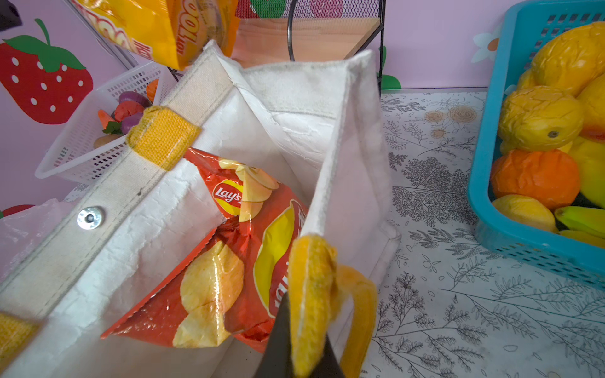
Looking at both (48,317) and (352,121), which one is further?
(48,317)

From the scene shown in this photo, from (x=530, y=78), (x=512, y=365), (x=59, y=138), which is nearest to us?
(x=512, y=365)

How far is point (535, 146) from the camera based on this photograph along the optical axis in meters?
0.201

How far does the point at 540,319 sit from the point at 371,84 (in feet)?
0.913

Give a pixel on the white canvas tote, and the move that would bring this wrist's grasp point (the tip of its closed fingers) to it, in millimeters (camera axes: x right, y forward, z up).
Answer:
(295, 91), offset (-1, 22, 98)

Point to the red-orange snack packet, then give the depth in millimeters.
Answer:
(229, 261), 133 millimeters

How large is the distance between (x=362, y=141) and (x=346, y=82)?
0.098 ft

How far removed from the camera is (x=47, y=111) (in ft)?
1.769

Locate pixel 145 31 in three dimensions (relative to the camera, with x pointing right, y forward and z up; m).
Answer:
(-0.116, 0.159, 0.108)

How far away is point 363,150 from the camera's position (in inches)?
4.29

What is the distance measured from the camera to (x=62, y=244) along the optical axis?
13.3cm

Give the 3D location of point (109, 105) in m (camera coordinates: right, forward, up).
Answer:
(-0.564, 0.629, 0.220)

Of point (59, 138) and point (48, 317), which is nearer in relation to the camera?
point (48, 317)

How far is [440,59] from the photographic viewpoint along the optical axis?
0.384 m

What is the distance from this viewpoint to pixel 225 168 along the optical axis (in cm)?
14.7

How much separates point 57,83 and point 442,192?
0.901 metres

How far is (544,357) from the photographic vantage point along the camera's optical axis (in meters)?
0.187

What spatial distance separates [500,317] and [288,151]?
10.14 inches

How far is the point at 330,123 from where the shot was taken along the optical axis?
11.7 centimetres
